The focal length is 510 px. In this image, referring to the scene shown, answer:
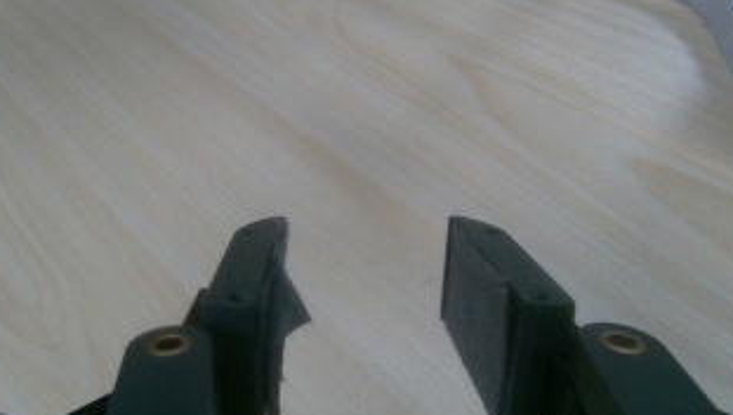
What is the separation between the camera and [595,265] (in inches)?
6.77

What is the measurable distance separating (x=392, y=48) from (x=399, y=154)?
61mm

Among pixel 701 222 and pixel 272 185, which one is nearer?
pixel 701 222

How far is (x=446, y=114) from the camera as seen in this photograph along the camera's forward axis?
0.702 feet

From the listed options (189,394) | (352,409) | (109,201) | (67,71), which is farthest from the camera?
(67,71)

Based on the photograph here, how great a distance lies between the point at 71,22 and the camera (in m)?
0.287

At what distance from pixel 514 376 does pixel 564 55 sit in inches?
7.11

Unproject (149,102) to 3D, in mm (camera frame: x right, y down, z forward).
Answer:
(-105, -51, 241)

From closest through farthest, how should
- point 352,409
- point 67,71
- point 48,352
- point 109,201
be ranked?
point 352,409 < point 48,352 < point 109,201 < point 67,71

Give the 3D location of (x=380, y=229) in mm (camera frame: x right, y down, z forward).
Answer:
(5, 8, 189)

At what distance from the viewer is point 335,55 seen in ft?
0.792

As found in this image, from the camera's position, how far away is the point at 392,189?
0.198 meters

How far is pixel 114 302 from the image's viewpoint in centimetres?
18.6

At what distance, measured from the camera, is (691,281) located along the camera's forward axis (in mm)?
166

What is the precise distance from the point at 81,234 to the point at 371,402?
5.48 inches

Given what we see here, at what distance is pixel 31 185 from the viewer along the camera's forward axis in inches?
8.78

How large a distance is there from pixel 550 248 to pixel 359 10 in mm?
151

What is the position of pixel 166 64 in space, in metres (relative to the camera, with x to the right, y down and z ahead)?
(-0.102, -0.073, 0.254)

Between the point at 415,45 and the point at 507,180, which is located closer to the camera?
the point at 507,180

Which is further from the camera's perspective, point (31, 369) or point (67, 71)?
point (67, 71)

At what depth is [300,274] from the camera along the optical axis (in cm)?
18.3

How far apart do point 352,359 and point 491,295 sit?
9.2cm

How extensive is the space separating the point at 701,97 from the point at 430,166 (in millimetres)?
102
